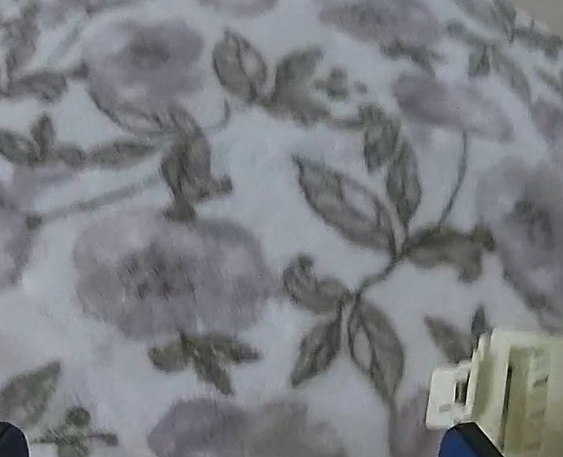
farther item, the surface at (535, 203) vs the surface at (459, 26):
surface at (459, 26)
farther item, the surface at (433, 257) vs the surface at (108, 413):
surface at (433, 257)
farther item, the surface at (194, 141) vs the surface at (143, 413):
surface at (194, 141)
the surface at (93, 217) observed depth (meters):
0.19
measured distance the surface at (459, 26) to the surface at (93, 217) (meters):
0.24
